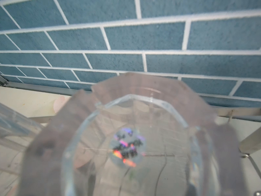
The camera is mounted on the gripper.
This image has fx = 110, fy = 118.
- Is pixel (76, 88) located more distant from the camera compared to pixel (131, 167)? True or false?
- true
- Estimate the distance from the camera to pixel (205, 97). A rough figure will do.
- Roughly 0.21 m.
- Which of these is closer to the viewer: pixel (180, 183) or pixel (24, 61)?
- The nearer one is pixel (180, 183).
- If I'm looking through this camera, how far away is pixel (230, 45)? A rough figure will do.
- Depth: 0.14 m.
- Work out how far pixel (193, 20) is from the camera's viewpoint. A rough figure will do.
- Maybe 0.13 m.
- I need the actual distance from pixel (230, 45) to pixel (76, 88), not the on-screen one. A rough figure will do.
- Roughly 0.36 m in a straight line.
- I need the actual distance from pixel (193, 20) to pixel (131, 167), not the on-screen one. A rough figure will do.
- ~0.20 m
